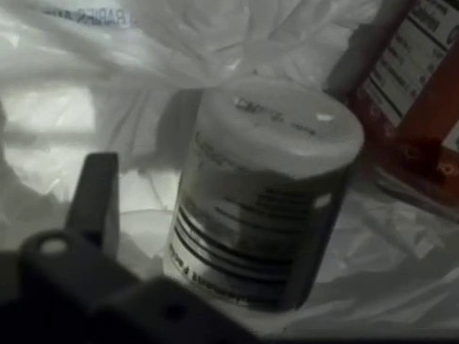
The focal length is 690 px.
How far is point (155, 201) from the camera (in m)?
0.224
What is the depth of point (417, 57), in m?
0.186
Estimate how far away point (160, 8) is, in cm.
19.5
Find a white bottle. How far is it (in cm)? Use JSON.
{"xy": [275, 143], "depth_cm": 17.7}
